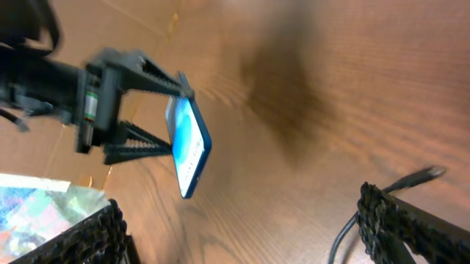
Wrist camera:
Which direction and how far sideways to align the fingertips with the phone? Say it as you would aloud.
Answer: Left: four centimetres.
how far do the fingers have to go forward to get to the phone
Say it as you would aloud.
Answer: Thirteen centimetres.
